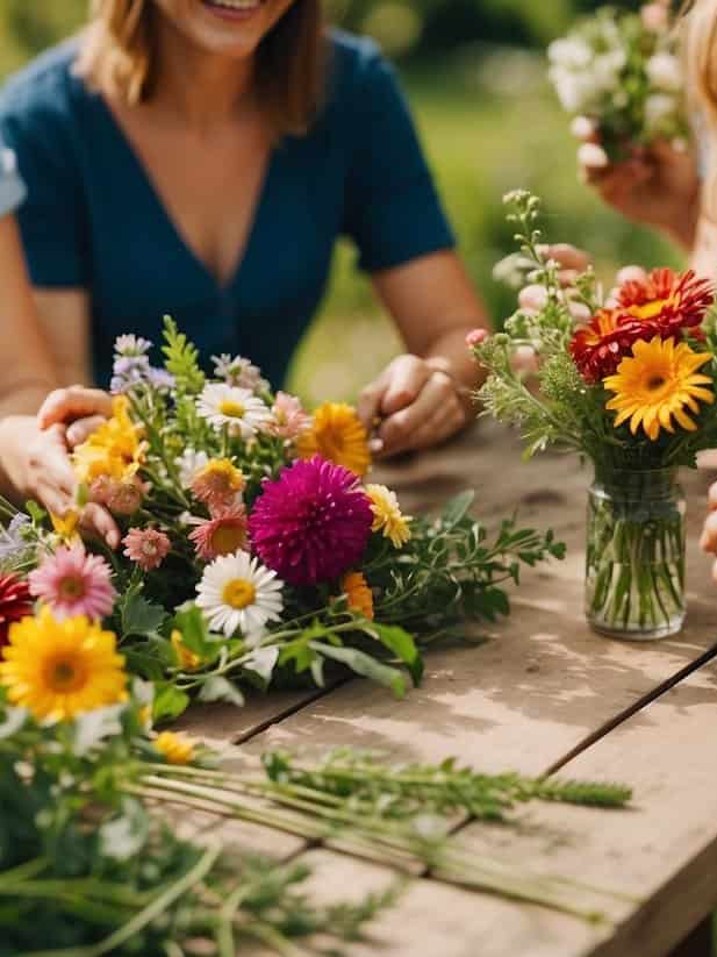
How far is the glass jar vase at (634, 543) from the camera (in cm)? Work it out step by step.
Edges: (633, 469), (632, 640)
Real size: about 17.2 cm
Size in the image = sqrt((633 - 632)^2 + (640 - 469)^2) = 171 px
Focal length: about 1490 px
Distance = focal length * real size / size in the image = 1490 * 17.2 / 171 = 149.9 cm
